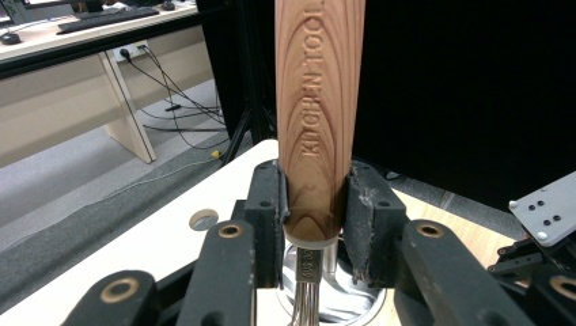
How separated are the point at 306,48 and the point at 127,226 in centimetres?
150.4

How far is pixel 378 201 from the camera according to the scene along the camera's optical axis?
0.259 feet

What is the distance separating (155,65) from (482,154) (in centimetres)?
154.0

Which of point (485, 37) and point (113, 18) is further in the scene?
point (113, 18)

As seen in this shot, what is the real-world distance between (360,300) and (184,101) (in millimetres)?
2207

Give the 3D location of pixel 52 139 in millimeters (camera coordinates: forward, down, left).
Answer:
(1319, -105, 1060)

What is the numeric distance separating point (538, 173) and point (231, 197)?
1.02 metres

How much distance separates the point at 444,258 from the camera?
61mm

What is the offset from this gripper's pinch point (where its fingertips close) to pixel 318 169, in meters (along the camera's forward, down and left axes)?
(-0.021, -0.005, 0.001)

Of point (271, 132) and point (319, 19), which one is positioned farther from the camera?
point (271, 132)

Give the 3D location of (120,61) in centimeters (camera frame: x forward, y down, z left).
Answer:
(140.1, -48.3, 79.8)

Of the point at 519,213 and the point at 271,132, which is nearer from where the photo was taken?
the point at 519,213

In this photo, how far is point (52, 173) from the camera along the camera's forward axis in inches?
67.30

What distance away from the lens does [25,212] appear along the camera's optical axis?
1461 millimetres

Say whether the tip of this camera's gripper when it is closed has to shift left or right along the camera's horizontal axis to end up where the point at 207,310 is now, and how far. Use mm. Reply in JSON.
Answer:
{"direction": "left", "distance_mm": 24}

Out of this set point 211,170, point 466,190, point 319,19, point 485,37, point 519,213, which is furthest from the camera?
point 211,170

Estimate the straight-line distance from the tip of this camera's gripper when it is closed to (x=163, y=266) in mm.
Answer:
399

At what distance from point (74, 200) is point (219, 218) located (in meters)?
1.42

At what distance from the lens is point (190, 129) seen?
2.00 meters

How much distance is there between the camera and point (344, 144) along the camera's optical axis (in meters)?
0.09

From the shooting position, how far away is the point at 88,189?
5.153ft

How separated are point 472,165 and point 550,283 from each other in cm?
119.9

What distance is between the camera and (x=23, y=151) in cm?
125.5

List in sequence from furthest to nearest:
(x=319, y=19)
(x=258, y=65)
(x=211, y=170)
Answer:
(x=211, y=170), (x=258, y=65), (x=319, y=19)

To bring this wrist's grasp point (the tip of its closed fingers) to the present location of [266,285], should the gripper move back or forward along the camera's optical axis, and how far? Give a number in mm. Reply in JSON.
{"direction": "back", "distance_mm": 32}

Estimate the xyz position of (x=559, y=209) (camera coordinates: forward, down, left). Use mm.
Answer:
(229, 37, -214)

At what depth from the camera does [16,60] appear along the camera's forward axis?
30.84 inches
